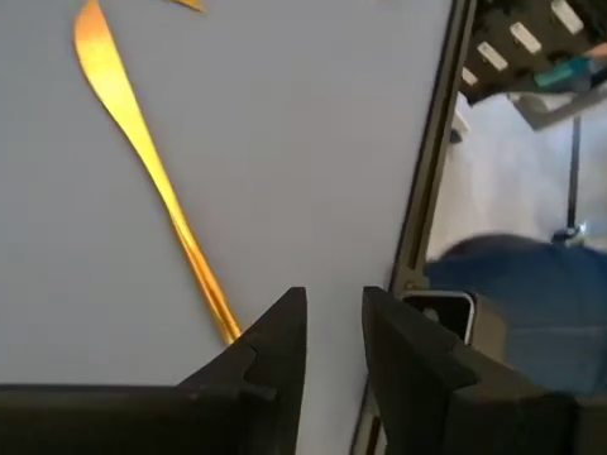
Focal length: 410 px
Q1. To aim at the yellow handle, must I shift up or down in what my camera sees? Tell me briefly.
A1. The gripper should go up.

Q2. I'm aiming for the yellow handle: left or right from here? Tell me briefly.
A2. That's left.

Q3. What's the remaining forward stroke to the yellow handle? I need it in millimetres. Tell me briefly.
A3. Roughly 80 millimeters.

